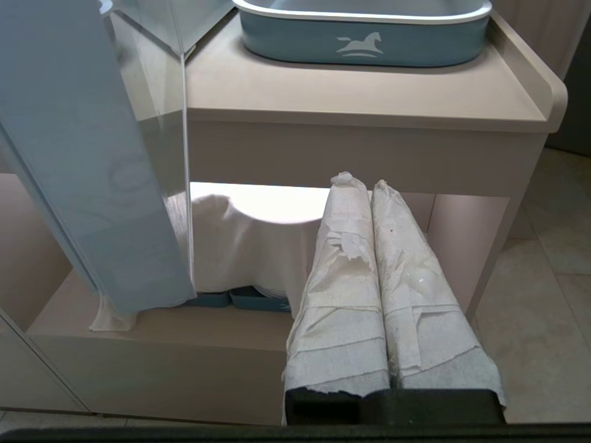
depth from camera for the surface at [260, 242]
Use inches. 27.4 in.
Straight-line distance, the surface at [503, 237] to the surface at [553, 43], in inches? 29.1 in.
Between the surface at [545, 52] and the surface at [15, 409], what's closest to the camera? The surface at [545, 52].
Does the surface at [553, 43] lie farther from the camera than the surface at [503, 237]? Yep.
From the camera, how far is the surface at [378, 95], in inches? 17.2 in.
